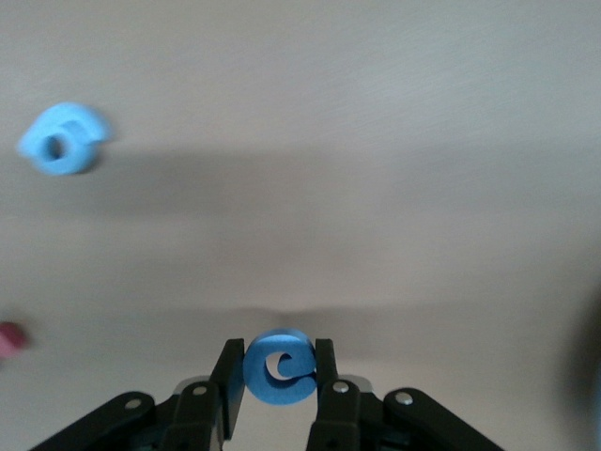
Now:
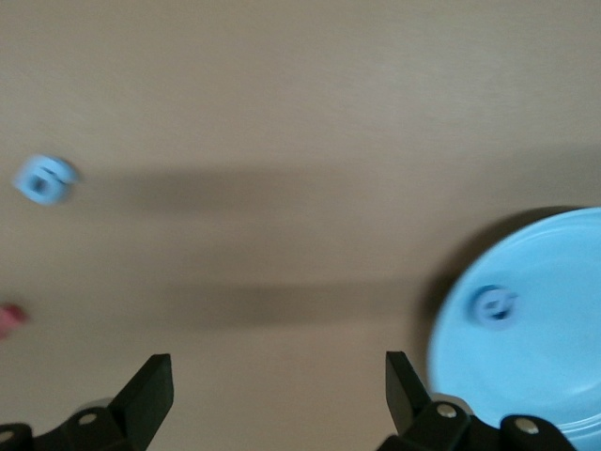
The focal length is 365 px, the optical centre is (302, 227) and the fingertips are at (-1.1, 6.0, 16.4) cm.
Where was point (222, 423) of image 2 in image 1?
out of view
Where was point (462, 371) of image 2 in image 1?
out of view
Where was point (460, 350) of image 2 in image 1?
out of view
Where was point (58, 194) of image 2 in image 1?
[80, 159]
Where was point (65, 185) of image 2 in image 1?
[90, 146]
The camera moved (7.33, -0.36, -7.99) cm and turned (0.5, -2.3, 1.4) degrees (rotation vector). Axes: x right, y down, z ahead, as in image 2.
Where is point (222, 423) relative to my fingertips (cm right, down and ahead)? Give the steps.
Same point in image 1: out of view, so can't triangulate
Estimated depth ≈ 28.8 cm
Right of the camera ≈ -6.4 cm
Down from the camera ≈ 15.7 cm
Offset = (right, down, depth) − fingertips = (-6.4, 15.7, 28.8) − (-1.1, 6.0, 16.4) = (-5.3, 9.7, 12.4) cm
Between the fingers? no
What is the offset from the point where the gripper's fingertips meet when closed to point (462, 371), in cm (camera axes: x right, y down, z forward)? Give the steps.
Same point in image 1: out of view, so can't triangulate
Estimated depth ≈ 26.4 cm
Right of the camera ≈ 11.7 cm
Down from the camera ≈ 10.6 cm
Offset = (right, down, depth) − fingertips = (11.7, 10.6, 26.4) − (-1.1, 6.0, 16.4) = (12.8, 4.6, 10.0) cm
Between the fingers? no
